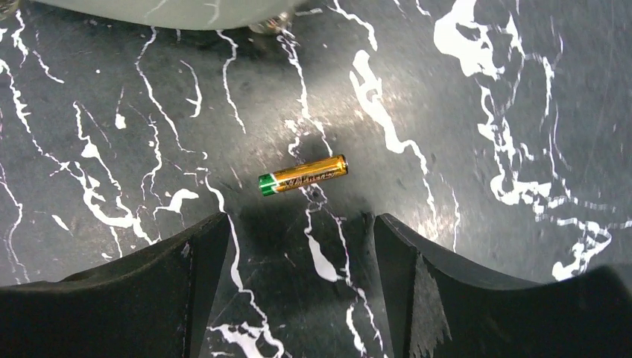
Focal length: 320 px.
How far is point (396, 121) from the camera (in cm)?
16.0
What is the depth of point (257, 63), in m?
0.157
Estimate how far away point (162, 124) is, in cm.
15.8
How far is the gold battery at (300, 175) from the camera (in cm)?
15.5
